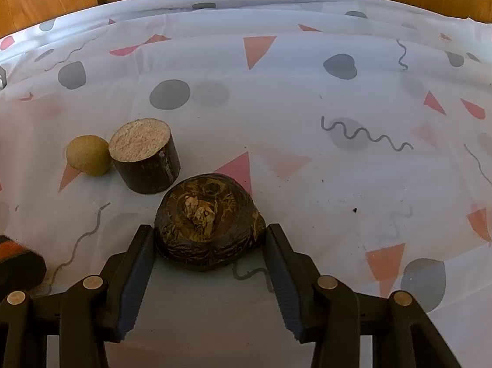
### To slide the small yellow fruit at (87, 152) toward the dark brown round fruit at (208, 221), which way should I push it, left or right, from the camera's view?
right

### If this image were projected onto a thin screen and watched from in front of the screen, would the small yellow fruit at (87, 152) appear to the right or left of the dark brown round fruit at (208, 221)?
left

